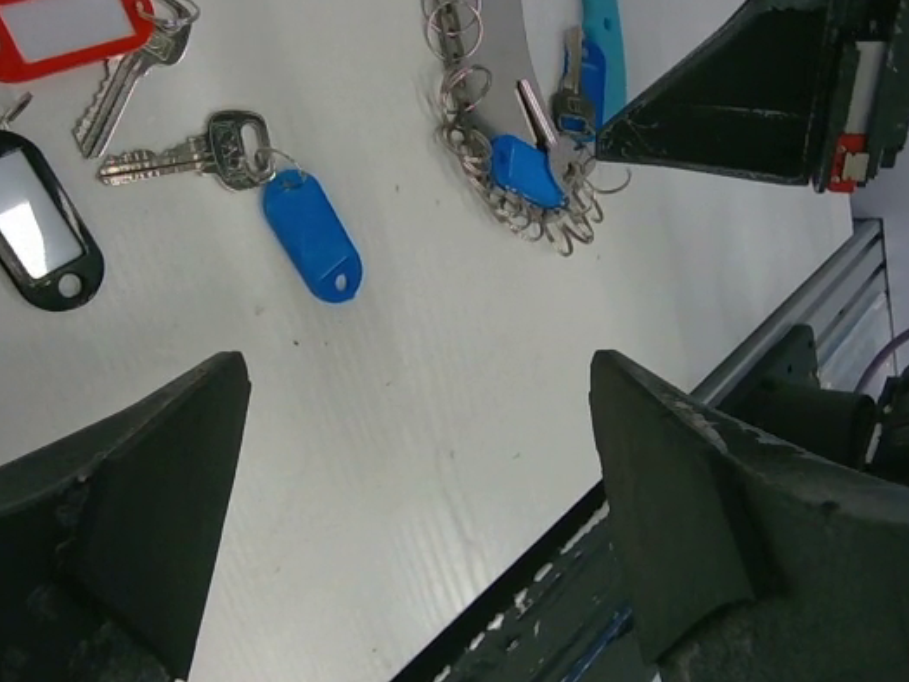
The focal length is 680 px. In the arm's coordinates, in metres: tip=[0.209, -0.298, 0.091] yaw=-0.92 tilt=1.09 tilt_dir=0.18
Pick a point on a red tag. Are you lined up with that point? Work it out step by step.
Red tag: at (40, 28)
Going straight down, the gripper lands at: (247, 348)
Error right in the image ≈ -0.059 m
Error up in the image ≈ 0.084 m
Image right, in the arm's axes = (cos(yaw), sin(yaw)) = (cos(-0.92), sin(-0.92)) = (0.606, -0.796)
Image up, in the arm's axes = (-sin(yaw), cos(yaw)) = (0.796, 0.606)
Move = error right · image right + error up · image up = -0.059 · (0.606, -0.796) + 0.084 · (0.796, 0.606) = (0.031, 0.098) m
Goal = tip + move = (0.209, -0.298) + (0.031, 0.098) = (0.240, -0.200) m
Length of the move = √(0.031² + 0.098²) = 0.103 m
Lined up (within 0.02 m)? 0.103 ≥ 0.02, so no
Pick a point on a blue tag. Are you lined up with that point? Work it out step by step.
Blue tag: at (305, 224)
Going straight down, the gripper lands at: (247, 348)
Error right in the image ≈ 0.019 m
Error up in the image ≈ 0.040 m
Image right, in the arm's axes = (cos(yaw), sin(yaw)) = (cos(-0.92), sin(-0.92)) = (0.606, -0.796)
Image up, in the arm's axes = (-sin(yaw), cos(yaw)) = (0.796, 0.606)
Move = error right · image right + error up · image up = 0.019 · (0.606, -0.796) + 0.040 · (0.796, 0.606) = (0.043, 0.009) m
Goal = tip + move = (0.209, -0.298) + (0.043, 0.009) = (0.252, -0.289) m
Length of the move = √(0.043² + 0.009²) = 0.044 m
Lined up (within 0.02 m)? 0.044 ≥ 0.02, so no
